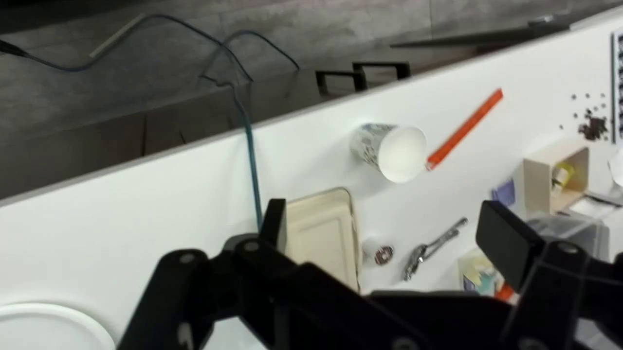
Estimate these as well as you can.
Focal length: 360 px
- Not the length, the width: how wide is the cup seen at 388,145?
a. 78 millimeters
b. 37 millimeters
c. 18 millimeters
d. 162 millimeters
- a
